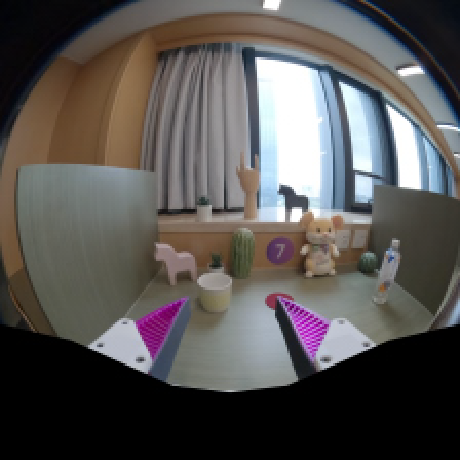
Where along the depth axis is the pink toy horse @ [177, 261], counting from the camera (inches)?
Roughly 23.3 inches
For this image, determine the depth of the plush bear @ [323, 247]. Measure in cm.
Roughly 62.2 centimetres
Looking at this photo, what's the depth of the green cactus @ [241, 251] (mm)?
Roughly 626 millimetres
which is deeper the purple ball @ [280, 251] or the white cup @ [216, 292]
The purple ball
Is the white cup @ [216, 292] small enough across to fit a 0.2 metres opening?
Yes
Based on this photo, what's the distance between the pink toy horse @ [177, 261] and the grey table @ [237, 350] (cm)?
Roughly 36.2 centimetres
